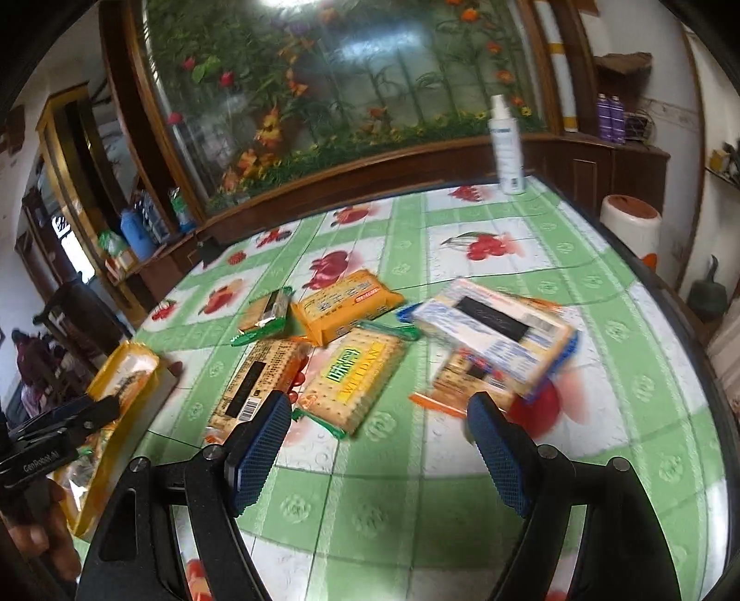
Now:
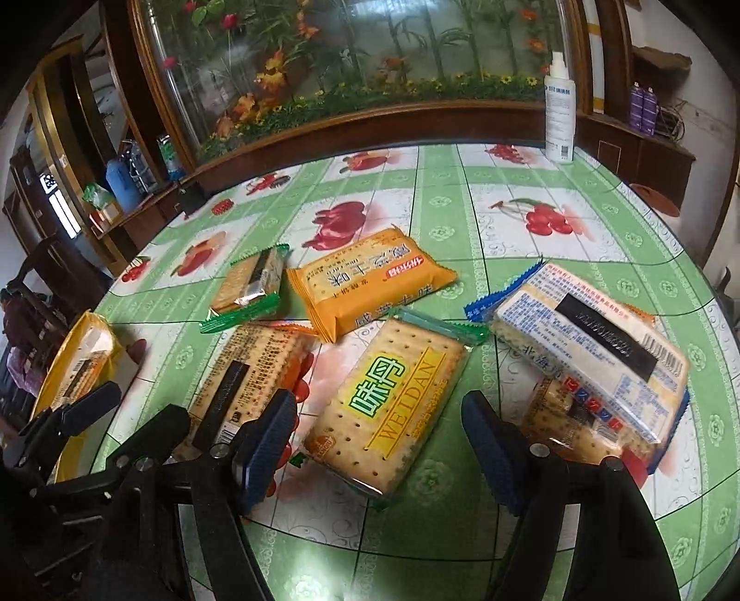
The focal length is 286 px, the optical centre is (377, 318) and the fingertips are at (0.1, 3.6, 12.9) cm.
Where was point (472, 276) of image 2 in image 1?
[418, 297]
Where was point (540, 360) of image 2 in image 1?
[443, 340]
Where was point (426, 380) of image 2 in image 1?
[373, 359]
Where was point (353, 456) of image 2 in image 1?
[327, 404]
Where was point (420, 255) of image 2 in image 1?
[378, 286]
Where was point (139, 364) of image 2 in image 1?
[177, 377]
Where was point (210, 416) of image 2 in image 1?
[239, 395]
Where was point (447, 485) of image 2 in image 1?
[390, 427]
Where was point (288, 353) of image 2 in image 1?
[291, 353]
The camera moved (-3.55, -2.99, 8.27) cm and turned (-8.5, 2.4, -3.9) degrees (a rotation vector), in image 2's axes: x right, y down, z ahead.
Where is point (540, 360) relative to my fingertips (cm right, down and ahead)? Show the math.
Same point in image 1: (443, 340)
Lens distortion: too large to triangulate
Depth ~ 11.1 cm
Right of the camera ~ 7.2 cm
Down from the camera ~ 1.9 cm
From the fingertips = (right, down, depth) - fingertips = (7.2, 1.9, 11.1) - (0.1, 3.6, 12.9) = (7.1, -1.7, -1.8) cm
Is that point where the fingertips would close? no
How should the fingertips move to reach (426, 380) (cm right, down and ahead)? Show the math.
Same point in image 1: (373, 359)
Lens distortion: small
With the camera's turn undone = (373, 359) rotated by (8.5, -2.4, 3.9) degrees = (360, 316)
Parallax in x = 360 - 426 = -66 px
Pixels from centre = 360 - 377 = -17 px
Depth = (focal length * move right - pixels from centre * move ahead) / parallax = (286 * (-3.55) - (-17) * 8.27) / (-66) = (-1015.3 - (-140.59)) / (-66) = -874.71 / (-66) = 13.3 cm
Right of the camera = (x - centre x) * depth / focal length = (426 - 377) * 13.3 / 286 = 2.3 cm
Down from the camera = (y - centre y) * depth / focal length = (380 - 318) * 13.3 / 286 = 2.9 cm
From the fingertips = (right, down, depth) - fingertips = (2.3, 2.9, 13.3) - (0.1, 3.6, 12.9) = (2.2, -0.7, 0.4) cm
Is that point where the fingertips would close? maybe
